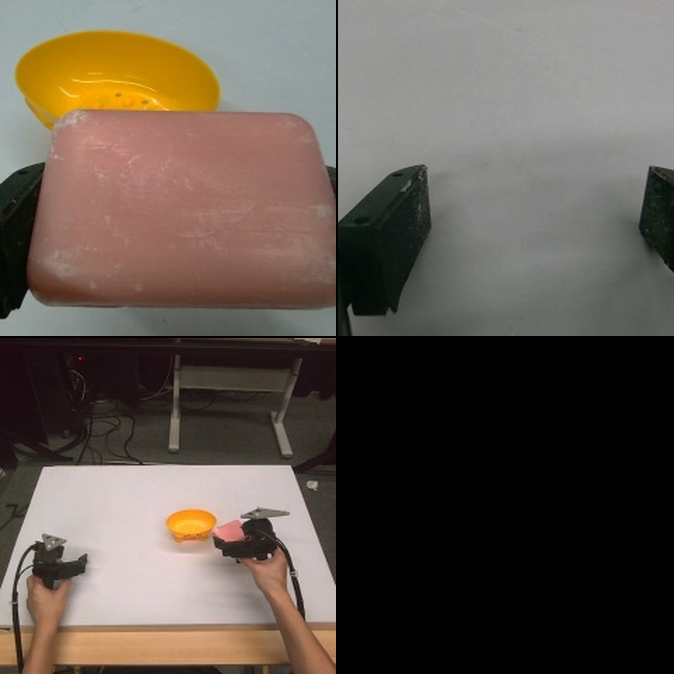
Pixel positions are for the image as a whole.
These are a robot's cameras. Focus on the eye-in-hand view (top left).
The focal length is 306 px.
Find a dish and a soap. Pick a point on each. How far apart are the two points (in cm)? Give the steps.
Dish: pixel (116, 75), depth: about 20.2 cm
Soap: pixel (192, 210), depth: about 7.0 cm
Difference in the image plane: about 7.9 cm
Depth difference = 20.2 - 7.0 = 13.2 cm
Straight-line distance = sqrt(difference in the image plane^2 + depth difference^2) = sqrt(7.9^2 + 13.2^2) = 15.4 cm
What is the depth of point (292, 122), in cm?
8.3
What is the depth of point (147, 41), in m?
0.184
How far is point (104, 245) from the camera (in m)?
0.066
